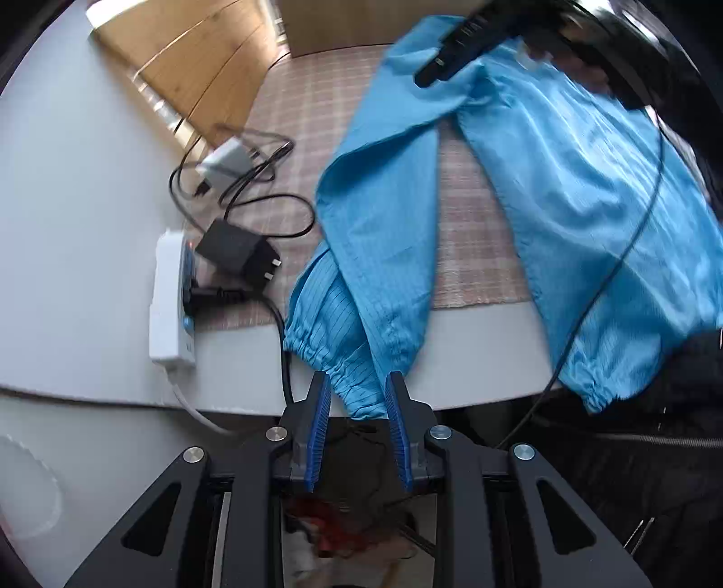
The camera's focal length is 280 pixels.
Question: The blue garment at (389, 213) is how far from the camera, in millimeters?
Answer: 249 mm

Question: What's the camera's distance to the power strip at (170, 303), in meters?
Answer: 0.207 m

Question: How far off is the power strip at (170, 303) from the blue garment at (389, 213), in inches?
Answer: 8.6 in

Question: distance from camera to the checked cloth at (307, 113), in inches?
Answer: 13.4 in

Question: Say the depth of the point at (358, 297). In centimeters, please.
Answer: 22.3 cm

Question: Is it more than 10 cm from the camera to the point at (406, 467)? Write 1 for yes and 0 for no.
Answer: 0

